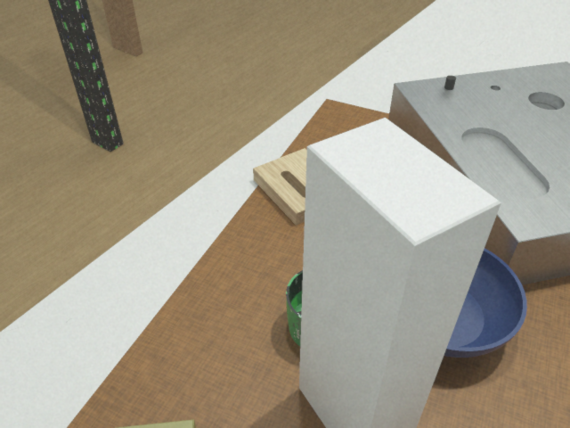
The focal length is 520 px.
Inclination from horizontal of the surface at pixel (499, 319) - 46 deg
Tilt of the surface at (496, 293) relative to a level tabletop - 51 deg
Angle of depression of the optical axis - 43 deg
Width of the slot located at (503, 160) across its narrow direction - 0.039 m
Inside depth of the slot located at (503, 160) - 0.005 m
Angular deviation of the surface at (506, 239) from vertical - 0 deg
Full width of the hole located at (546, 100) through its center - 0.031 m
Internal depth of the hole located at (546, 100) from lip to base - 0.011 m
